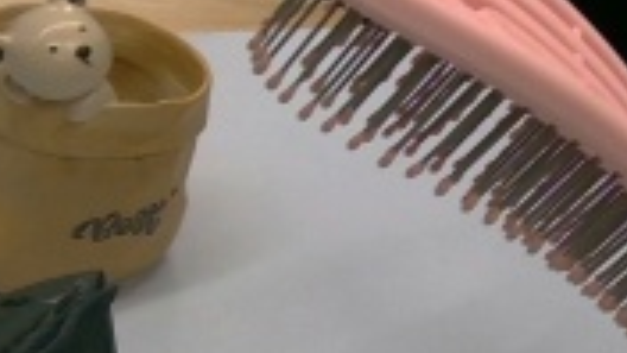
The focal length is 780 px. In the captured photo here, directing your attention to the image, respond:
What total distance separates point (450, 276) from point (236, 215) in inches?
4.06

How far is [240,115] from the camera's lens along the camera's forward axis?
1.397ft

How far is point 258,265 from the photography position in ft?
1.067

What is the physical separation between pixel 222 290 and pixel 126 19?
0.348 ft

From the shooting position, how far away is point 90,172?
0.251m

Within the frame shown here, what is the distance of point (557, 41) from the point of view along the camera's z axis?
0.141 meters

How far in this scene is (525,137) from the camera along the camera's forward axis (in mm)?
128

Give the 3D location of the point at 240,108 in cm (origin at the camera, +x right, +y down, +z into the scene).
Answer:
(-3.8, -3.6, 43.3)

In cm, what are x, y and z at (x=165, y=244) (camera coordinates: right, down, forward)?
(-5.4, 2.6, 29.6)

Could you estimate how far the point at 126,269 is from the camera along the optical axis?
0.284 m

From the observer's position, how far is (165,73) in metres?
0.298

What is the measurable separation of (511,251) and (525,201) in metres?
0.272

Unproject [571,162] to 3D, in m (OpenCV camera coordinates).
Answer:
(0.043, -0.003, 0.126)

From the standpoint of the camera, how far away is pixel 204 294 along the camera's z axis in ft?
0.987

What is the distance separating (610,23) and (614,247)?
1209 mm

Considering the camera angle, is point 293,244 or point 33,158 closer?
point 33,158

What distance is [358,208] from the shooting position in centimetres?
38.5

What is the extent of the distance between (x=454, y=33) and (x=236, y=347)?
0.192 metres

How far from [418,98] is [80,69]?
4.94 inches
